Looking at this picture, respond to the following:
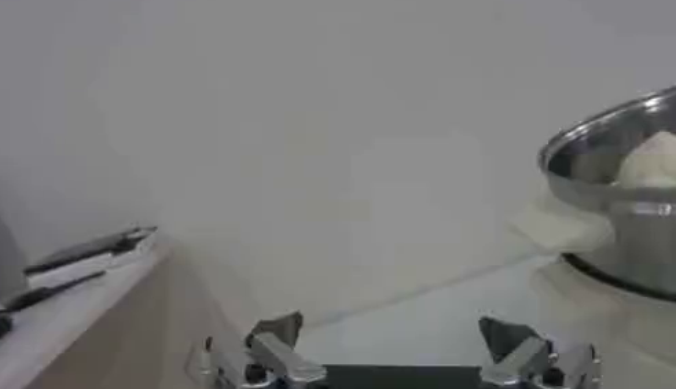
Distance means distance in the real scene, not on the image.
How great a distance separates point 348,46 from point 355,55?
15 millimetres

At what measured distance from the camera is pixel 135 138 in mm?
652

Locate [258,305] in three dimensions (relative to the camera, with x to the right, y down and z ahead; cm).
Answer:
(-12.2, 17.4, 71.2)

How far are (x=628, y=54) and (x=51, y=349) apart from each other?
2.544 feet

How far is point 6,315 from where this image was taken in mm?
532

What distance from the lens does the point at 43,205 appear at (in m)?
0.674

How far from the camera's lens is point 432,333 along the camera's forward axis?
0.587 m

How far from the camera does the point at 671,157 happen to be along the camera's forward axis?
1.228ft

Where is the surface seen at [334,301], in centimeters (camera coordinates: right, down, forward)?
(-0.4, 16.9, 71.0)

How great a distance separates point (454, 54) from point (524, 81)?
109 millimetres

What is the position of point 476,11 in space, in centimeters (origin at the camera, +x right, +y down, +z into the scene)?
(18.9, -24.8, 61.1)

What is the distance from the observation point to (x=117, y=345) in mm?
688

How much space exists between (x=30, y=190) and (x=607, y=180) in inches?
29.07

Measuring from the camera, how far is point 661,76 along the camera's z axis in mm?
622

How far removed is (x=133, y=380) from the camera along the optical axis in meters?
0.709

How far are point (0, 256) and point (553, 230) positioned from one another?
749 mm

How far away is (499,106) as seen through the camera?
642 mm

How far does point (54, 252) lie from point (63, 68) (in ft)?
0.863
